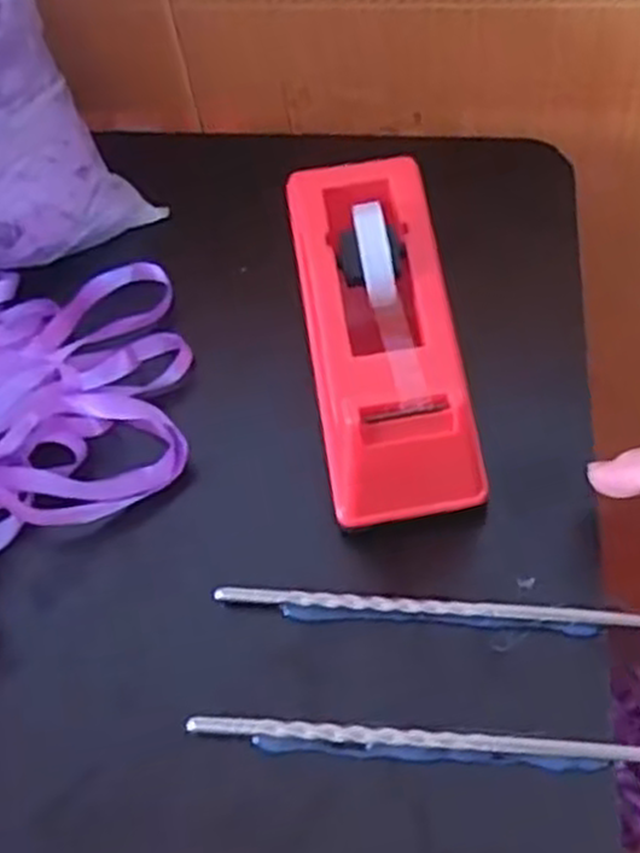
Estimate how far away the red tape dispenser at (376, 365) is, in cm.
36.5
